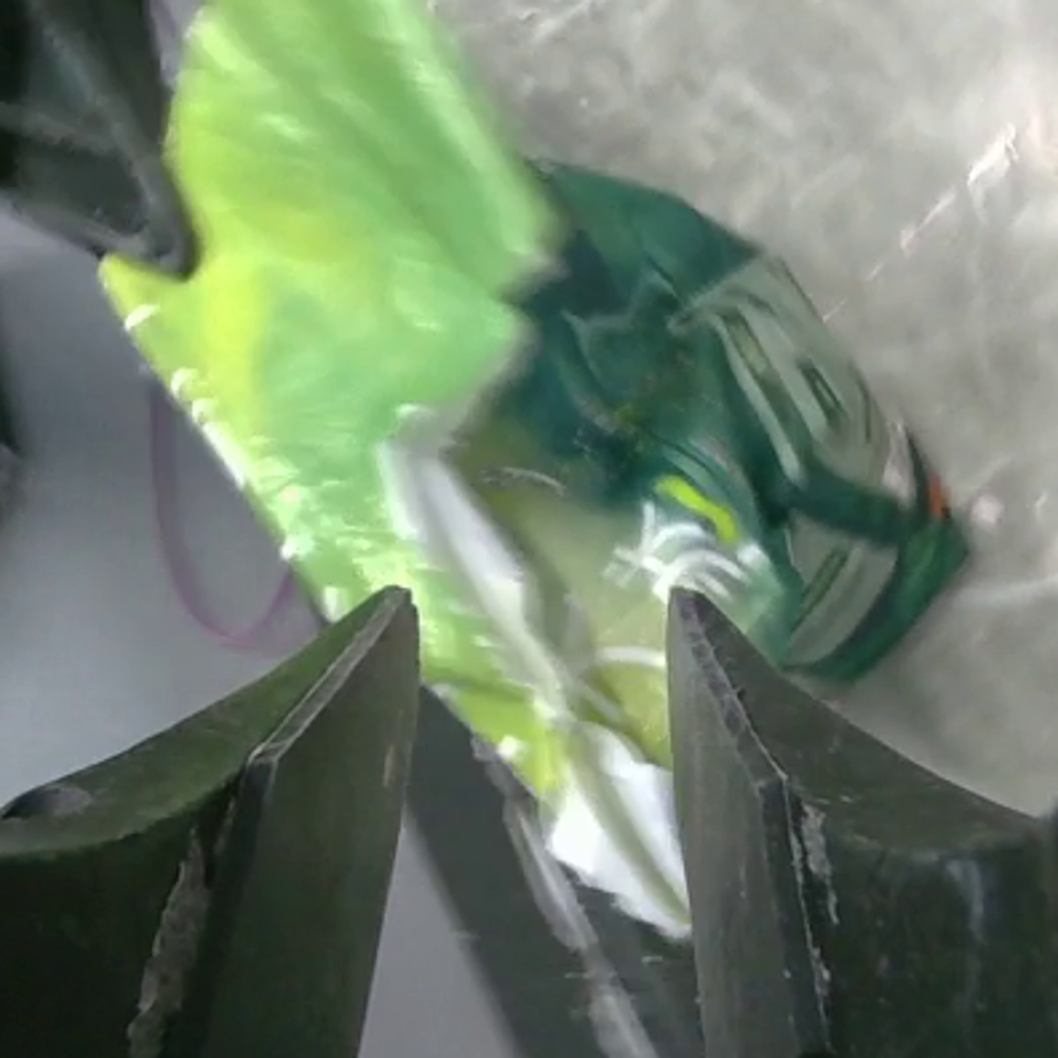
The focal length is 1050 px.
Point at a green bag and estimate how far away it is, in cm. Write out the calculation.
Pixel: (642, 378)
Edge pixels: (173, 166), (816, 675)
Size in pixels = sqrt((816 - 173)**2 + (675 - 166)**2) = 820 px
Physical size ~ 22.4 cm
Distance from the camera = focal length * physical size / size in pixels = 1050 * 22.4 / 820 = 28.7 cm
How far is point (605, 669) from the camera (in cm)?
23.2
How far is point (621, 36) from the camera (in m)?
0.425
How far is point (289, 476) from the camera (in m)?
0.228
